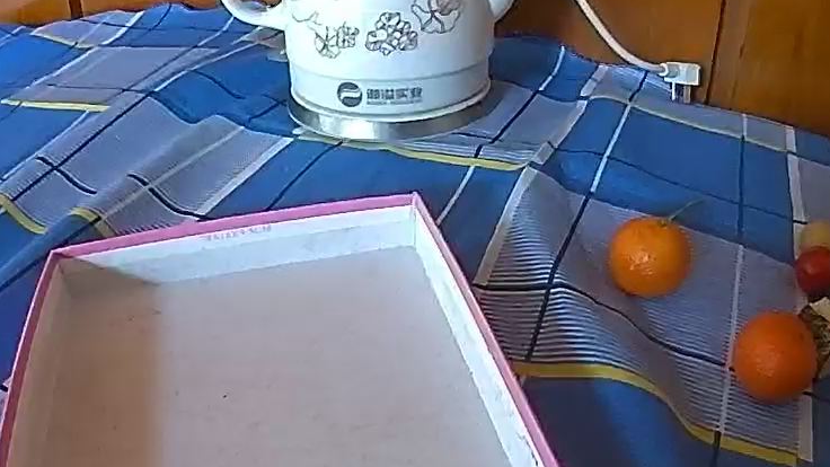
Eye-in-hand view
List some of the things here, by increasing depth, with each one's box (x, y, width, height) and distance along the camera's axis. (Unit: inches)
1. orange fruit: [730, 310, 88, 93]; 10.0 in
2. orange fruit: [608, 217, 84, 81]; 12.1 in

